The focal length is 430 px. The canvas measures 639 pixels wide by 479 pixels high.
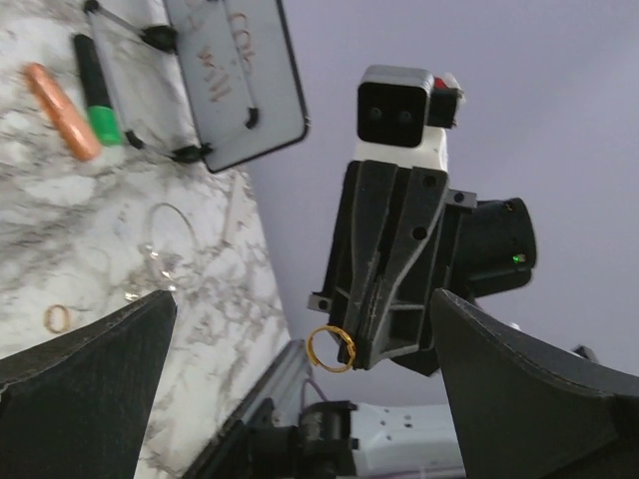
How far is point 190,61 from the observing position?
54.5cm

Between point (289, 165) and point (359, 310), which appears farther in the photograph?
point (289, 165)

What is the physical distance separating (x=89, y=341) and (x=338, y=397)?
0.831 m

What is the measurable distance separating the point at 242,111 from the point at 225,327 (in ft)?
0.922

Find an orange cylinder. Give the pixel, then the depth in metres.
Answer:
[62,111], 0.363 metres

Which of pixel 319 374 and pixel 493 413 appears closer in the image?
pixel 493 413

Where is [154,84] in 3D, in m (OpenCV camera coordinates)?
(-0.205, -0.192, 0.536)

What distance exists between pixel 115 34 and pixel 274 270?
0.486m

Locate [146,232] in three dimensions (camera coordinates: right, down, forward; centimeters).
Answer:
(-18.4, -0.8, 45.9)

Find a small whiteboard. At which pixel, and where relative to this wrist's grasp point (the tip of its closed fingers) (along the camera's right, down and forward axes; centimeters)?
[235, 70], offset (-8.9, -21.3, 34.3)

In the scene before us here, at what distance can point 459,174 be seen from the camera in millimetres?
747

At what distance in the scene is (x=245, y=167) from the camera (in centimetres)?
78.4

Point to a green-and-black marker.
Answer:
(97,90)

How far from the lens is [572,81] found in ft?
2.271

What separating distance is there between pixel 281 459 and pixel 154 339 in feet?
1.481

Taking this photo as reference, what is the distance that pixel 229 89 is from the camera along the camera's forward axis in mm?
507

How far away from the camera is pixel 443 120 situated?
259 mm

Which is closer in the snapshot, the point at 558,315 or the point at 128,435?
the point at 128,435

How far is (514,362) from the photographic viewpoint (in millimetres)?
85

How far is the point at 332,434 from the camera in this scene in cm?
50.3
